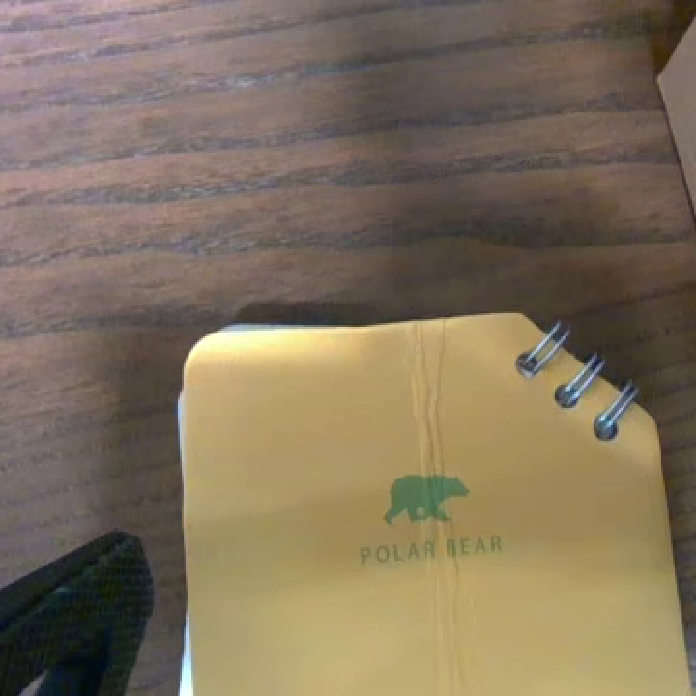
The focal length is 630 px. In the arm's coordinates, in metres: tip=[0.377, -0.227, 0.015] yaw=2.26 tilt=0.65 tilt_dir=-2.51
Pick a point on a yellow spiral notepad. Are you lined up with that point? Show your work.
Yellow spiral notepad: at (420, 522)
Going straight down, the gripper lands at: (426, 564)
Error right in the picture ≈ -0.001 m
Error up in the picture ≈ 0.006 m
Picture right, in the arm's axes = (cos(yaw), sin(yaw)) = (cos(2.26), sin(2.26)) = (-0.636, 0.772)
Picture up, in the arm's axes = (-sin(yaw), cos(yaw)) = (-0.772, -0.636)
Move = error right * picture right + error up * picture up = -0.001 * (-0.636, 0.772) + 0.006 * (-0.772, -0.636) = (-0.004, -0.005) m
Target = tip + move = (0.377, -0.227) + (-0.004, -0.005) = (0.373, -0.232) m
Distance to move = sqrt((-0.004)^2 + (-0.005)^2) = 0.006 m
Lined up (within 0.02 m)? 0.006 < 0.02, so yes
